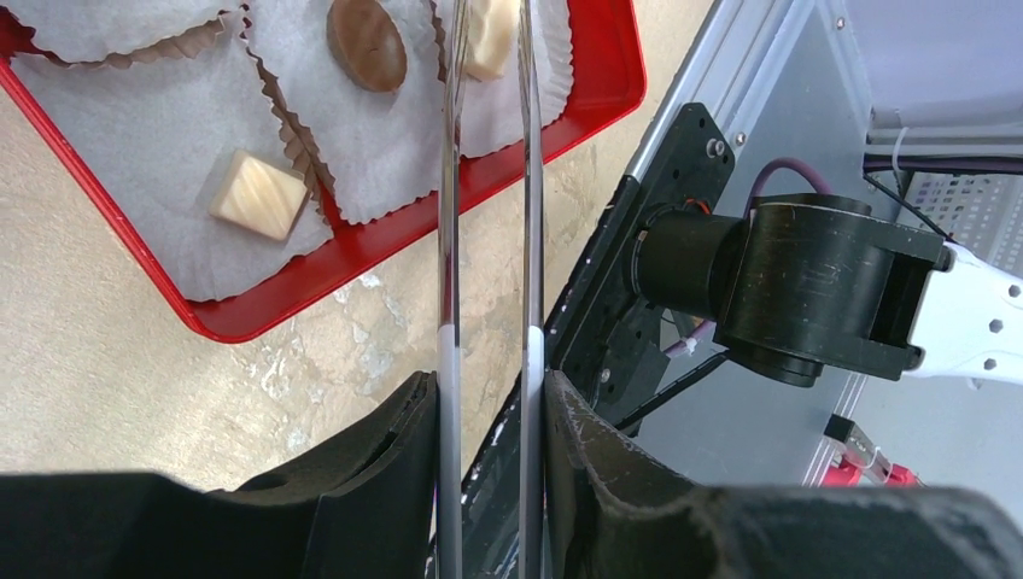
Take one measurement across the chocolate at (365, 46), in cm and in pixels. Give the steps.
Actual span ~ 2.7 cm
Edge pixels: (329, 46), (403, 46)
Span in the image = 403 - 329 = 74 px
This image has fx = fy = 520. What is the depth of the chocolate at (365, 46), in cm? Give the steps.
Depth = focal length * actual span / span in the image = 520 * 2.7 / 74 = 19.0 cm
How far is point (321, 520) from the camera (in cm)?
5.2
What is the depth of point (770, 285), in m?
0.24
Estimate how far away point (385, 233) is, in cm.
19.2
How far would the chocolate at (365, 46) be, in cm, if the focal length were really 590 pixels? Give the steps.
Depth = focal length * actual span / span in the image = 590 * 2.7 / 74 = 21.5 cm
